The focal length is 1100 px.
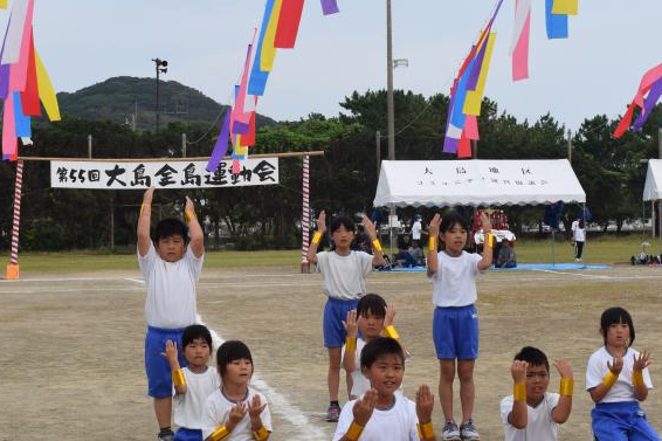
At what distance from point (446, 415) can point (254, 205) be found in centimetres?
5281

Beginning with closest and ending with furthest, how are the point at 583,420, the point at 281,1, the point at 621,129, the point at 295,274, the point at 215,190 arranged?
the point at 583,420
the point at 281,1
the point at 621,129
the point at 295,274
the point at 215,190

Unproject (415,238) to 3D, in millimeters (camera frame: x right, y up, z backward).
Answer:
(2775, -579, -36102)

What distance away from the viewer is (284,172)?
195ft

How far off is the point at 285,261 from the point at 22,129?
81.8 ft

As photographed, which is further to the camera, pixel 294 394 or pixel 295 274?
pixel 295 274

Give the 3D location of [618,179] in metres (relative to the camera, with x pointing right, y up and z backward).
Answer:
(18.00, 2.56, -69.45)

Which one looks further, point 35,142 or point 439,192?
point 35,142

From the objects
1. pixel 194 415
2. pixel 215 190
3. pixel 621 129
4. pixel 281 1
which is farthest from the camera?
pixel 215 190

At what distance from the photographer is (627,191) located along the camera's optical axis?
71650mm

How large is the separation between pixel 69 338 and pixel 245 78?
5.46 meters

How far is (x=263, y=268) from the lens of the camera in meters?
33.7

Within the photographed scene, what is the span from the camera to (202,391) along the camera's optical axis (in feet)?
21.3

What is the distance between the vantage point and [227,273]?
30604mm

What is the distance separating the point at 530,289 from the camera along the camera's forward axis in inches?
894

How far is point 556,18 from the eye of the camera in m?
10.9

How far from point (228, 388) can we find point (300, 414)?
3.00m

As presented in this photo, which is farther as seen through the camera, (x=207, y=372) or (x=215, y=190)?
(x=215, y=190)

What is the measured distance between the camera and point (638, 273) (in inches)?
1131

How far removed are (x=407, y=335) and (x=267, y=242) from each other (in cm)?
4536

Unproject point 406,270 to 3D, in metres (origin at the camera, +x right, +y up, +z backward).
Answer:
(2.12, -1.42, -30.93)

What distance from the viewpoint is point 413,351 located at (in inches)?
514

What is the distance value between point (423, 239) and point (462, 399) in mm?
29807
